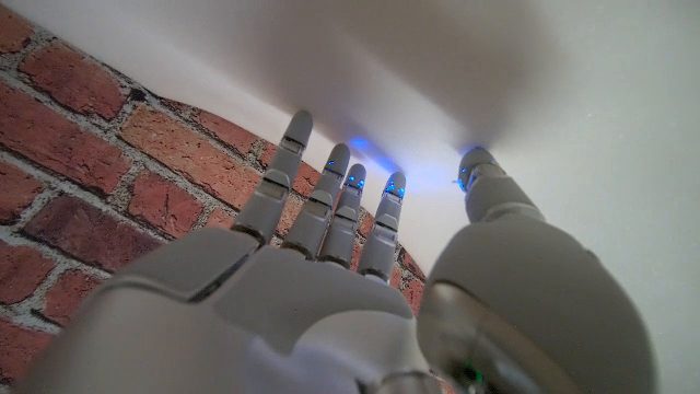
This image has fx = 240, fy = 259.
- I need to know if the surface at (314, 177) is closer than 750 millimetres to the camera. True or false?
- True.
- Depth reading at the surface at (216, 127)? No need to be exact. Say it as you would aloud.
- Three hundred forty-four millimetres.
- How far is the surface at (201, 159) from where the picture was taken? No need to be exact. Say it as you would aloud.
- Three hundred thirty-eight millimetres.
- Tell me the distance between the surface at (136, 254) and the surface at (201, 159). No need to be exact. Say it as you would aloud.
- One hundred thirty-eight millimetres.
- how far away is the surface at (173, 169) from the camera in this shot
No need to be exact. Say it as you would aloud.
- Three hundred twenty-eight millimetres.
- Let me know the depth of the surface at (189, 189). No need to be exact. Say it as you would aloud.
- Three hundred thirty-three millimetres.
- Please give distance of the surface at (173, 169) from the surface at (118, 203). No need to be exact. Say it as you would aloud.
- Seventy-one millimetres.
- What is the true 3D distance from the surface at (189, 189) to the surface at (314, 177)? No need to be exact. Say it as you would aloud.
- One hundred seventy-two millimetres.
